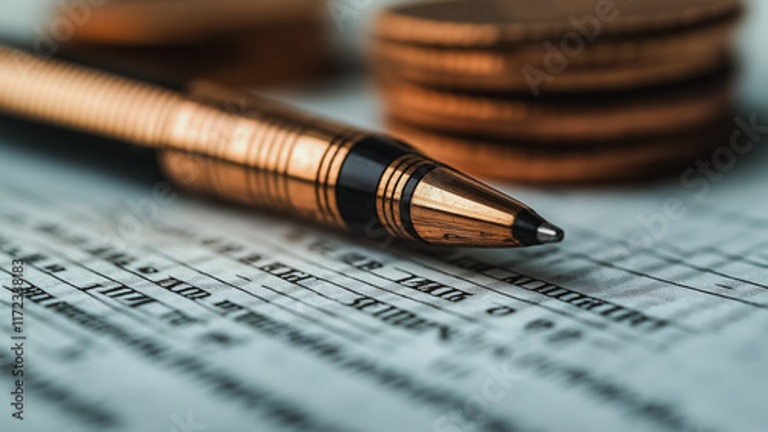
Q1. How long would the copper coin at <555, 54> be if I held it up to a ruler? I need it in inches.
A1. Looks like 0.8 inches.

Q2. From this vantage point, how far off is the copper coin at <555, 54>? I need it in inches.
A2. Somewhere near 3.2 inches.

